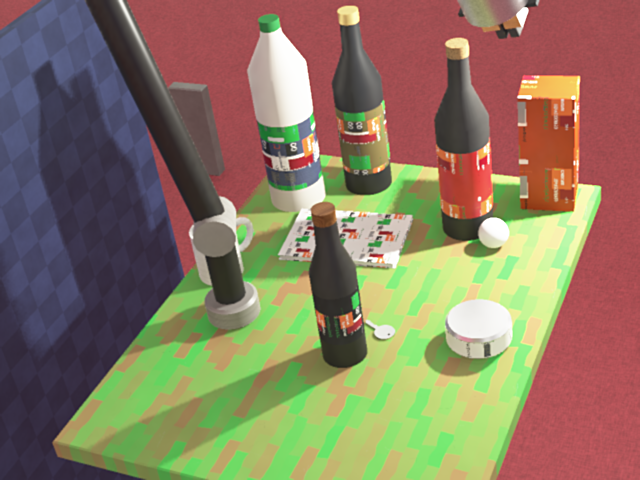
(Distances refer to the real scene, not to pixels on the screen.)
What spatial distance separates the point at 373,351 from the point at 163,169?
86.26 inches

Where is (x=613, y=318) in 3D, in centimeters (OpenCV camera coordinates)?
(71.7, 19.2, 264.8)

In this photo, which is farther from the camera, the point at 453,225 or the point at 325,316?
the point at 453,225

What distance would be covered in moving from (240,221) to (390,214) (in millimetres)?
235

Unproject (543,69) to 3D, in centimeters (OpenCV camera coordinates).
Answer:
(76.7, -58.5, 372.0)

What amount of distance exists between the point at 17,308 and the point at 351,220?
54.9 centimetres

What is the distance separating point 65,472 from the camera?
1900 mm

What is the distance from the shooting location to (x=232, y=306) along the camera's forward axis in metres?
1.484

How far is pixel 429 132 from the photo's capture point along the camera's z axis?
3.477 m

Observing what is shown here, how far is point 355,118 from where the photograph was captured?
5.400 feet

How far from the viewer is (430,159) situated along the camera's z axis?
3.345 m

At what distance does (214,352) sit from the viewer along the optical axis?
1465mm

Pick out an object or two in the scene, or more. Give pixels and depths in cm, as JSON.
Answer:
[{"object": "can", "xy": [478, 329], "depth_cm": 138.1}, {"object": "ball", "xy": [493, 233], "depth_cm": 154.5}]

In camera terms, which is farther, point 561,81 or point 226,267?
point 561,81

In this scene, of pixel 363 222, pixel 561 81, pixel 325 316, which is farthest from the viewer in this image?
pixel 363 222

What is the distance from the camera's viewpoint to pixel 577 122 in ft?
5.172

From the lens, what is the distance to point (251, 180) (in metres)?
3.381

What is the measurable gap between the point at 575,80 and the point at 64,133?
81.4 centimetres
